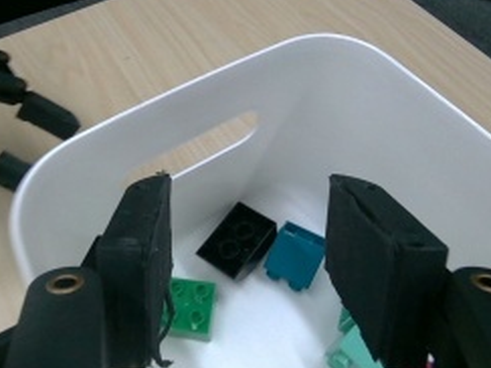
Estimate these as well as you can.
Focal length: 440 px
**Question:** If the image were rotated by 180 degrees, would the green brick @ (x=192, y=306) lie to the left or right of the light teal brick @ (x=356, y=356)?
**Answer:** right

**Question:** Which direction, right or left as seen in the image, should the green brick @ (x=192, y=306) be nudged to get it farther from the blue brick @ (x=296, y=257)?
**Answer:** left

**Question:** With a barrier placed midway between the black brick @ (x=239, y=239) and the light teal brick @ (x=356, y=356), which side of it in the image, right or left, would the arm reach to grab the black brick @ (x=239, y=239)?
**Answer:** left

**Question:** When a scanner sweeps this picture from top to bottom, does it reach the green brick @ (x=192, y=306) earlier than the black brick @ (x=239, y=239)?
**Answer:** no

